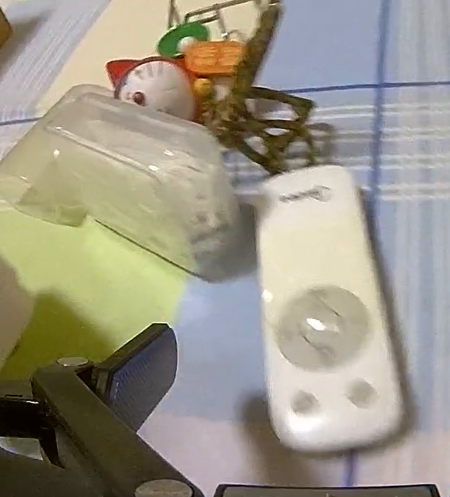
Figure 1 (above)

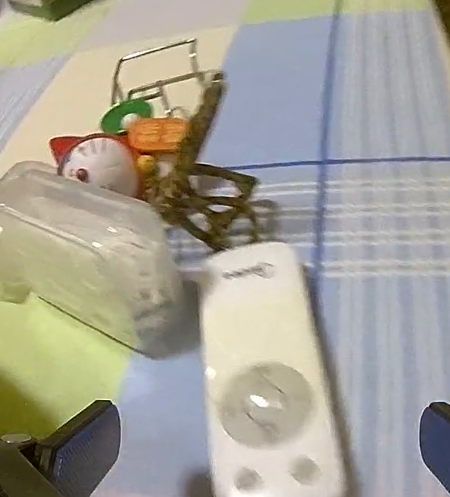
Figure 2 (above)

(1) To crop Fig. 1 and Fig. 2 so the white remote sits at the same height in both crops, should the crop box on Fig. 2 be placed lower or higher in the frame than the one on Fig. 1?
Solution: lower
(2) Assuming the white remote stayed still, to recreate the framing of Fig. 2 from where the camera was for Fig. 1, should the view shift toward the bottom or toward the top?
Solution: toward the top
